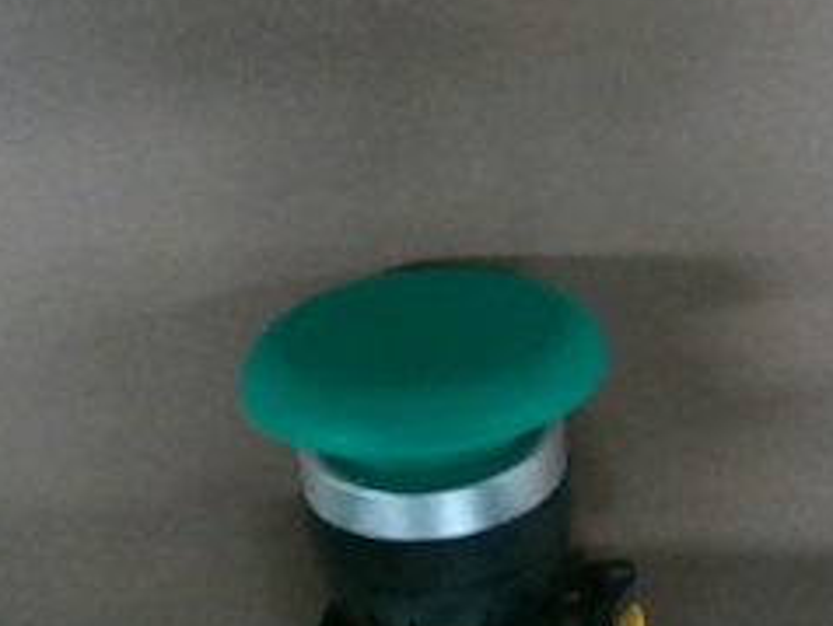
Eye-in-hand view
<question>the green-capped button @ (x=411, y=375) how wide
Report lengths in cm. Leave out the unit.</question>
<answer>3.8</answer>
